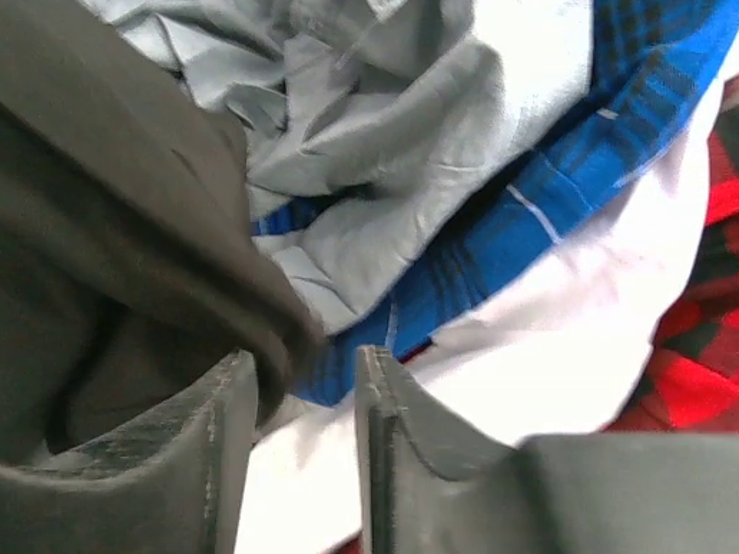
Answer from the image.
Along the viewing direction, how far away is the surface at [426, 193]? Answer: About 31.6 cm.
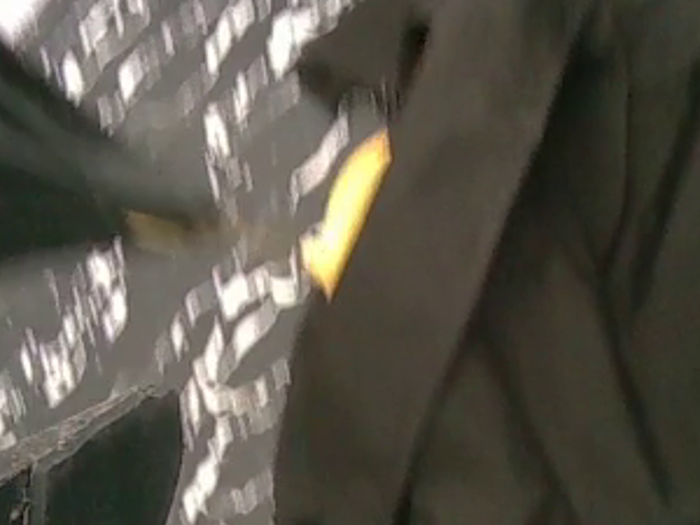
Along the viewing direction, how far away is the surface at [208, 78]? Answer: About 67.0 cm.
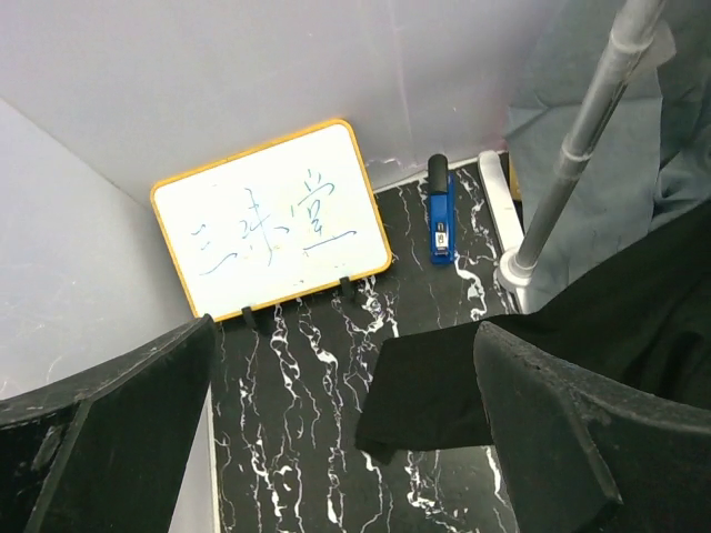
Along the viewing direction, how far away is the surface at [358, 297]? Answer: About 62.1 cm.
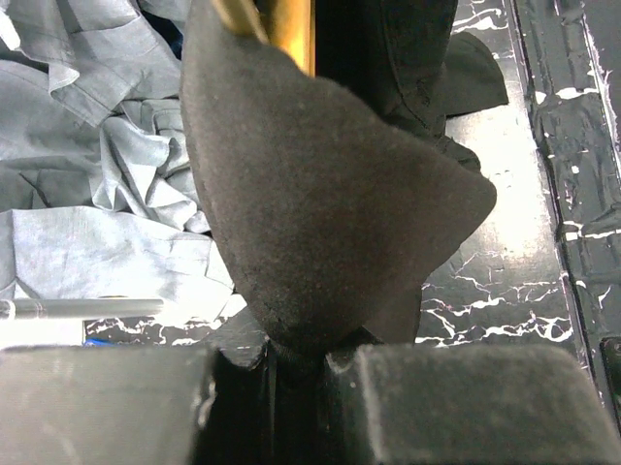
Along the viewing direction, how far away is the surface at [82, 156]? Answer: About 47.9 cm.
